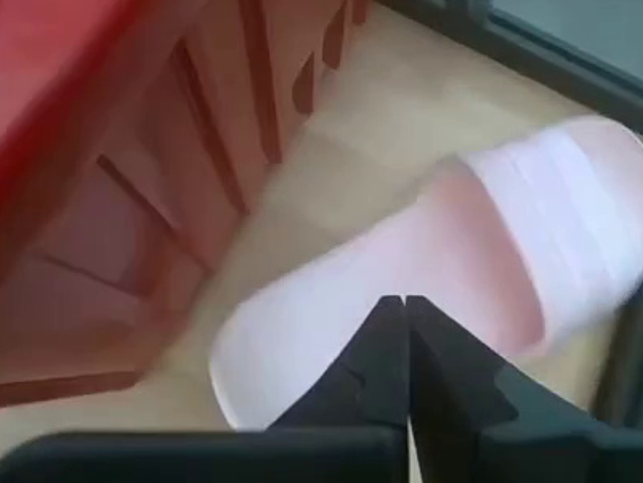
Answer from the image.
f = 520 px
[request] Need depth of the spot at <436, 138> from the camera.
[reply] about 0.291 metres
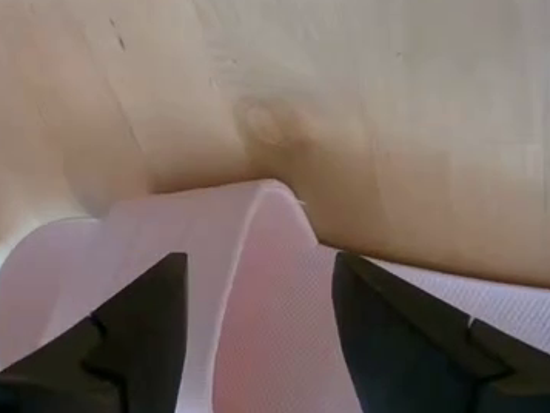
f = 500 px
[request] Need depth of the spot at <224, 187> from the camera.
[reply] about 0.188 metres
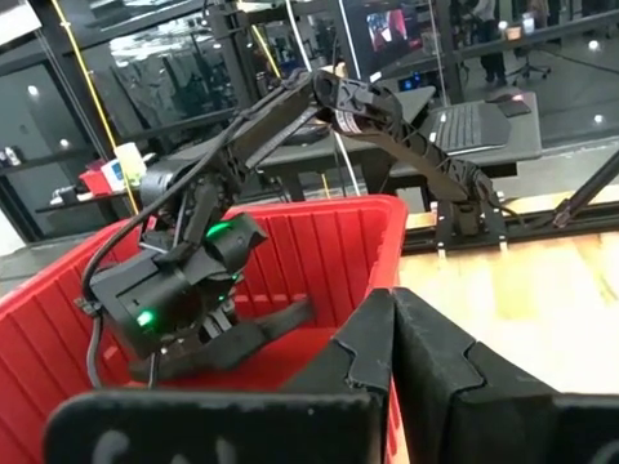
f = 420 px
[request] Need depth of the spot at <123, 38> from the camera.
[reply] about 4.093 metres
